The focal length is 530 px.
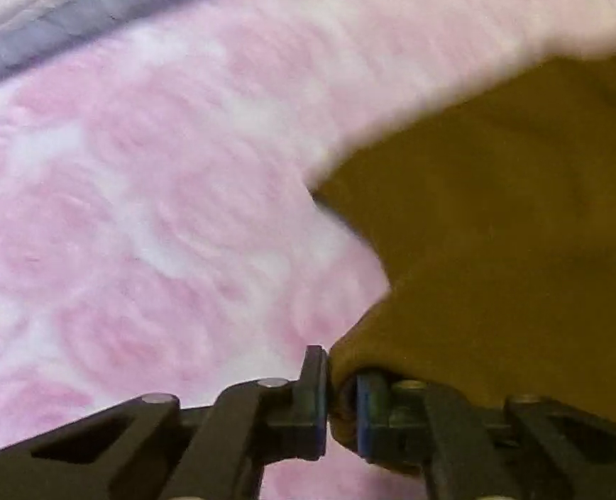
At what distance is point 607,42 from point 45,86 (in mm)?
525

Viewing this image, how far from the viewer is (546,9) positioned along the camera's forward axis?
42.7 centimetres

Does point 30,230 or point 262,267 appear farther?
point 30,230

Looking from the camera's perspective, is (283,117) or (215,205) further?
(283,117)

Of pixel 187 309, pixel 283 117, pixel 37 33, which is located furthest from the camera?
pixel 37 33

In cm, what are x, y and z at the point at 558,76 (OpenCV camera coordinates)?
(17.7, -12.3, 33.6)

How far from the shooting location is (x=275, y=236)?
31.9 centimetres

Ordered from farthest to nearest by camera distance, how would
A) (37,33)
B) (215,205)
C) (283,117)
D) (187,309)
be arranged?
1. (37,33)
2. (283,117)
3. (215,205)
4. (187,309)

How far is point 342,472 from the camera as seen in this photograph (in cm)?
21.9

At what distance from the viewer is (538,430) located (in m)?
0.080

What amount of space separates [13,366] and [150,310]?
98mm

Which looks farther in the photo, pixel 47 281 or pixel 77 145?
pixel 77 145

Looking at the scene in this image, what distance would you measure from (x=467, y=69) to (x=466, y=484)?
37.8 centimetres

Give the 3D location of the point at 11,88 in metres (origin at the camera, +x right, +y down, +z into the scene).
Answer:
(-0.309, -0.163, 0.474)

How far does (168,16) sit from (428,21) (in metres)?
0.262

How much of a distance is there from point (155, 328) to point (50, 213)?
0.470ft

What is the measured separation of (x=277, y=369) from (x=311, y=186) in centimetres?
12.1

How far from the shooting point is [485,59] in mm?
391

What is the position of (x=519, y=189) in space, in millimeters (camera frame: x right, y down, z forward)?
(120, -34, 285)

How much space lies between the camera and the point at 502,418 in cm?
9.2

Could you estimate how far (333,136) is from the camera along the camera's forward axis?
0.363 m

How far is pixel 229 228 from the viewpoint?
0.327 m

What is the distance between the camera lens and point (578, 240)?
0.244 m
